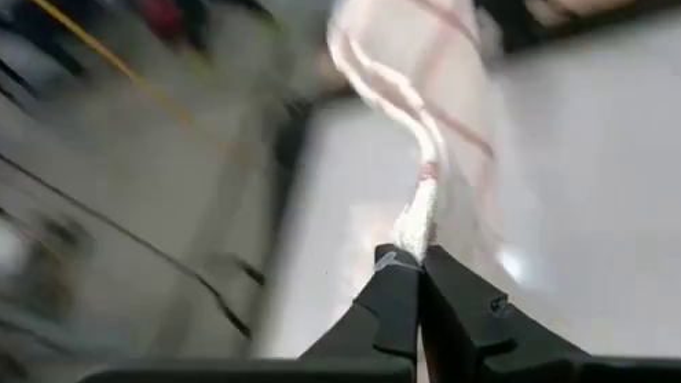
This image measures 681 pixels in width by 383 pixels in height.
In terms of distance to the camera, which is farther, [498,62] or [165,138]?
[165,138]

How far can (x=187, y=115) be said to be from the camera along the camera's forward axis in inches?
139.58

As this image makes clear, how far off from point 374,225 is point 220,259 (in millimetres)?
1892

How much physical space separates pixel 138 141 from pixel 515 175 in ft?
11.737

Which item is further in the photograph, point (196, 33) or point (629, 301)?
point (196, 33)

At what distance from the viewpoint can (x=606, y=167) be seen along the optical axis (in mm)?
522

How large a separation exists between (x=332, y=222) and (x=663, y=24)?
0.585 m

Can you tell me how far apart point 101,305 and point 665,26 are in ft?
9.287

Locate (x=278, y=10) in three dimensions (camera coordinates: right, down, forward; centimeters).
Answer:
(-52.9, -157.4, 394.1)

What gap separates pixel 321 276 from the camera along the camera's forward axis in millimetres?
636

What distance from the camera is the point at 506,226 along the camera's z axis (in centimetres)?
53.6

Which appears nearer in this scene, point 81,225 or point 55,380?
point 55,380

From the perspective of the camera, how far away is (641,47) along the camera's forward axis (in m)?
0.621

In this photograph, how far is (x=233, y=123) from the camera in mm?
3154

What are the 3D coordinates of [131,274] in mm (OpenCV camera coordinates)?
(-1204, 483, 2665)

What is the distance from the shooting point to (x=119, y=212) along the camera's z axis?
310.4cm

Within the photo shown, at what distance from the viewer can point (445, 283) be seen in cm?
8.2

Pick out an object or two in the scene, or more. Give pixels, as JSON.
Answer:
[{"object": "towel", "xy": [412, 223]}]
